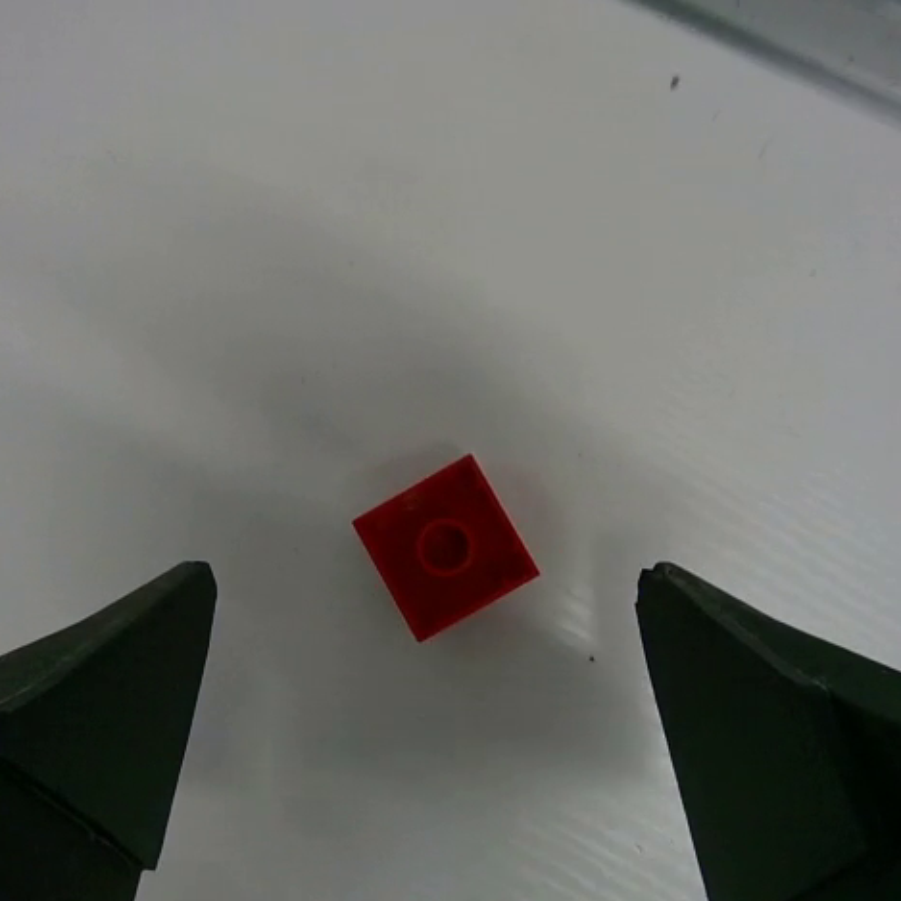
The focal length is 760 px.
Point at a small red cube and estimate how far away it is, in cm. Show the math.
Pixel: (448, 552)
Edge pixels: (384, 583), (506, 513)
Size in pixels = sqrt((506 - 384)^2 + (583 - 513)^2) = 141 px
True size: about 3.2 cm
Distance from the camera = focal length * true size / size in pixels = 760 * 3.2 / 141 = 17.2 cm
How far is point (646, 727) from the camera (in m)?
0.18
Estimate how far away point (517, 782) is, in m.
0.18
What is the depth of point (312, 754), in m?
0.19
